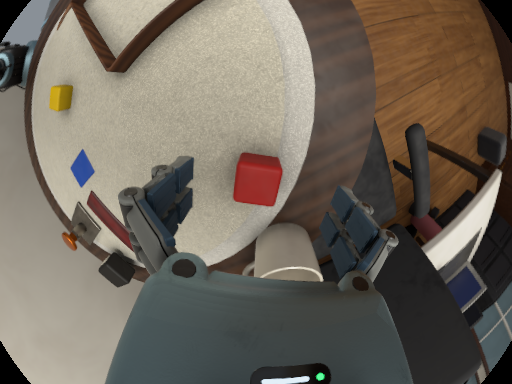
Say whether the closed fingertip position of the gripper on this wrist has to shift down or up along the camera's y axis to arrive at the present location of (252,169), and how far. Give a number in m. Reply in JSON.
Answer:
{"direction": "up", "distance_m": 0.027}

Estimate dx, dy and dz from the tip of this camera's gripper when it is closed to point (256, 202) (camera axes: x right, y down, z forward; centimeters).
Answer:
(-0.6, 0.9, 6.0)

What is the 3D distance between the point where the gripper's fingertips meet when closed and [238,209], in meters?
0.121

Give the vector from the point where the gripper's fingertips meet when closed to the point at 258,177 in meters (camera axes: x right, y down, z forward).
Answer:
(-0.003, -0.019, 0.044)

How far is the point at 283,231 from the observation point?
0.864ft

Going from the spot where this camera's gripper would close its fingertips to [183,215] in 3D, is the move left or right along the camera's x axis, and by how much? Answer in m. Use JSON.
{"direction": "left", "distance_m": 0.064}

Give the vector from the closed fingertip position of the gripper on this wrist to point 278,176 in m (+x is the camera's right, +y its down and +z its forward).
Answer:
(0.018, -0.020, 0.044)

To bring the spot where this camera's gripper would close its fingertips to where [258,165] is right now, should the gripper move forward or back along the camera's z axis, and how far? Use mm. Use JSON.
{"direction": "forward", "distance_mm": 40}

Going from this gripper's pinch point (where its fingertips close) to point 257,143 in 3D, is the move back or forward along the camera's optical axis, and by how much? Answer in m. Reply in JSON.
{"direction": "forward", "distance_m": 0.067}

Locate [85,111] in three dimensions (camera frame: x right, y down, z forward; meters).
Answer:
(-0.290, -0.137, 0.181)

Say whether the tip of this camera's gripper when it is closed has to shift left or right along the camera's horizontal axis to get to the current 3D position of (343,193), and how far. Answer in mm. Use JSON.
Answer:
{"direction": "right", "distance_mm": 64}

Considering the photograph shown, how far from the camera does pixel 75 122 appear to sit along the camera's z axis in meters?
0.187

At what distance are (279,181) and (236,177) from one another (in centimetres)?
4.8

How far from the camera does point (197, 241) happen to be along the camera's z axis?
29.8 cm

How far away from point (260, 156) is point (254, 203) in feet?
0.189

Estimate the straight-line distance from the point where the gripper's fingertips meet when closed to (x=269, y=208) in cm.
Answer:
12.4

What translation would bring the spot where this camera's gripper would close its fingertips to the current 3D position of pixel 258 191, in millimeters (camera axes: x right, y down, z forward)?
(-3, -4, 53)

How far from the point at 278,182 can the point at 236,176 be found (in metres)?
0.047

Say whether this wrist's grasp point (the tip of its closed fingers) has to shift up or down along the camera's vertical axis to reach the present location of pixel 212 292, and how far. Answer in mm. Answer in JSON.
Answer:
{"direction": "down", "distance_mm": 24}

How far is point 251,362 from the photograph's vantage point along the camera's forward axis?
2.6cm
